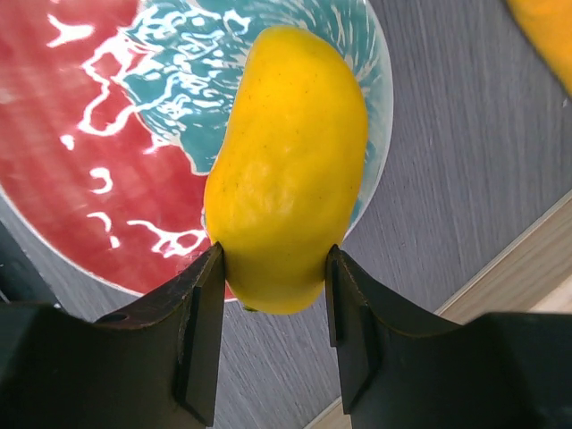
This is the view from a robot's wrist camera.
The longest side of the mango at (286, 152) is approximately eleven centimetres.
The width across the mango at (286, 152) works out to six centimetres.
Measured from the camera, the closer of the plate at (80, 116) and the mango at (286, 152) is the mango.
